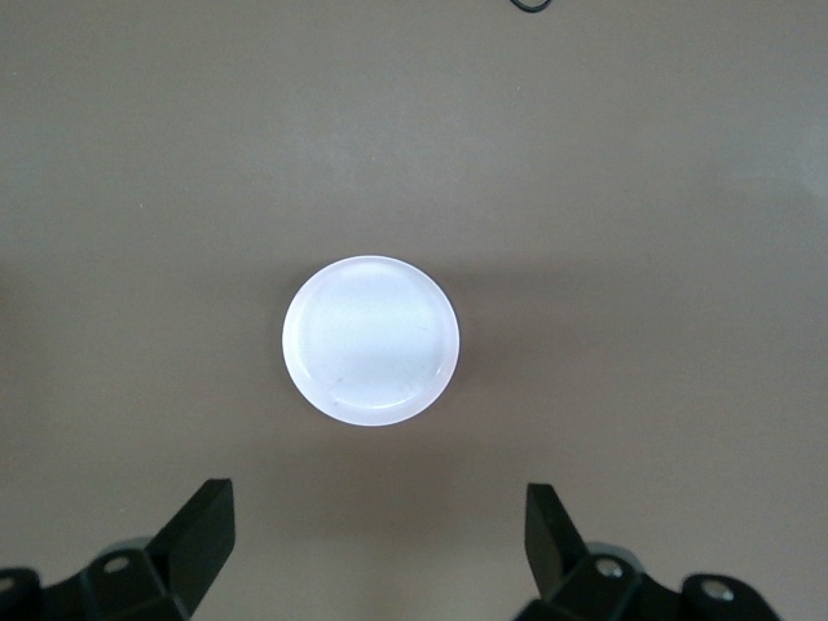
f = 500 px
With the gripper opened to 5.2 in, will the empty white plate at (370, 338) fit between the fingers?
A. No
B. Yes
A. No
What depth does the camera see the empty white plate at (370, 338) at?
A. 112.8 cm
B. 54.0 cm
B. 54.0 cm
